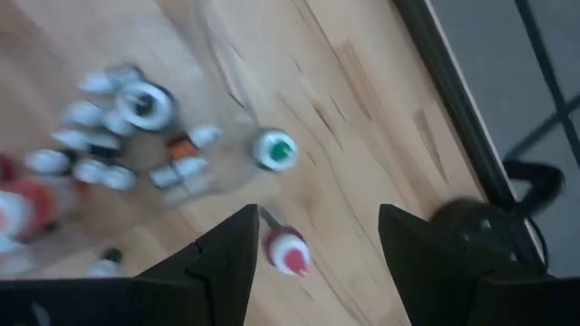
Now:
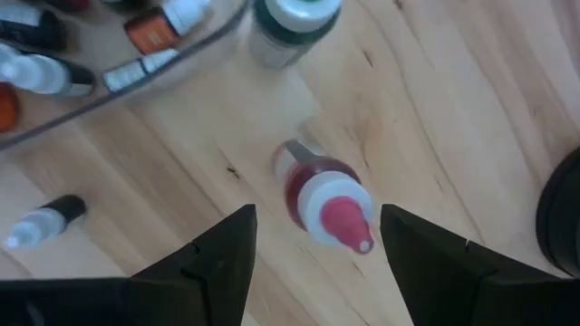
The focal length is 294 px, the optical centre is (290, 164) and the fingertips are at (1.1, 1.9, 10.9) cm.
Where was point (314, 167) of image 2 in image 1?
[278, 230]
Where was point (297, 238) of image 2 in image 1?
[269, 273]
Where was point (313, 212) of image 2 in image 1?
[278, 256]
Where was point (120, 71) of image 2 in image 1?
[160, 171]
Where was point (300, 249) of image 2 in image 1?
[266, 281]
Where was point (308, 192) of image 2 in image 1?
[276, 246]
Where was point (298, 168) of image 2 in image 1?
[270, 232]
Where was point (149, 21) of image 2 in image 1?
[180, 142]
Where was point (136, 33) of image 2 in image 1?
[172, 149]
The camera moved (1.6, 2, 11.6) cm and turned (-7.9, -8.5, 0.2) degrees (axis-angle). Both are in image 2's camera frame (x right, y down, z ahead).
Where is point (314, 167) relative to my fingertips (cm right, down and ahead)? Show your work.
Same point in image 1: (278, 230)
Lens distortion: small, but the shift is too small to rely on once the turn is undone
Depth ≈ 12.6 cm
Right of the camera = (x − centre x) × depth ÷ focal length = (314 − 290) × 12.6 ÷ 294 = 1.0 cm
Down from the camera = (y − centre y) × depth ÷ focal length = (167 − 164) × 12.6 ÷ 294 = 0.1 cm
Offset = (right, down, depth) − fingertips = (1.0, 0.1, 12.6) − (1.1, 1.9, 10.9) = (-0.1, -1.8, 1.7) cm
Between the fingers? no
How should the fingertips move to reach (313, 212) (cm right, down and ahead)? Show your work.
Same point in image 1: (278, 256)
Lens distortion: small
Without the rotation = (278, 256) rotated by (7.9, 8.5, -0.2) degrees = (322, 213)
Disparity in x = 322 − 313 = 9 px, too small to triangulate
Depth ≈ 11.2 cm
Right of the camera = (x − centre x) × depth ÷ focal length = (313 − 290) × 11.2 ÷ 294 = 0.9 cm
Down from the camera = (y − centre y) × depth ÷ focal length = (212 − 164) × 11.2 ÷ 294 = 1.8 cm
Offset = (right, down, depth) − fingertips = (0.9, 1.8, 11.2) − (1.1, 1.9, 10.9) = (-0.2, -0.1, 0.3) cm
Between the fingers? yes
